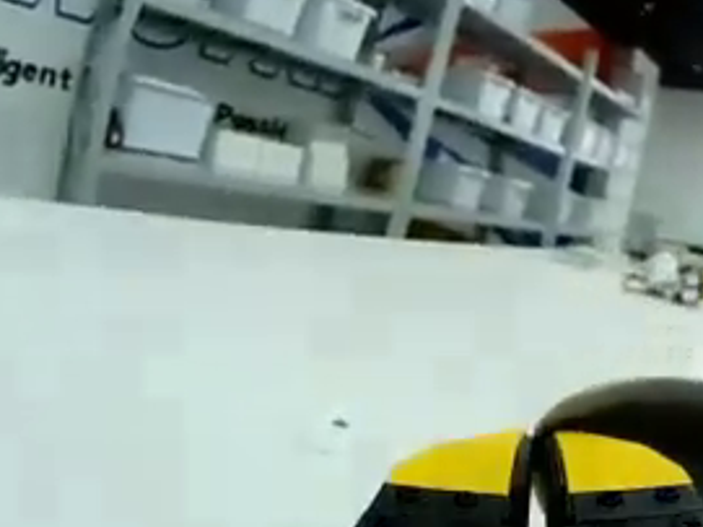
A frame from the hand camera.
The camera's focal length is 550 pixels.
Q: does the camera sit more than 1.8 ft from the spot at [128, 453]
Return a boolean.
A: False
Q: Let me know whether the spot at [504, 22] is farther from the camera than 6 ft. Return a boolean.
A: True
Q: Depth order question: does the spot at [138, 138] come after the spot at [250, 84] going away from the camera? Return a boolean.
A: False
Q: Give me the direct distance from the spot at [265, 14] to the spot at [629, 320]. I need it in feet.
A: 5.5 ft
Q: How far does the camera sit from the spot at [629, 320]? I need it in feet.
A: 2.6 ft
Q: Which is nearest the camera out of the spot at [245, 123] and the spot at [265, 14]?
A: The spot at [265, 14]
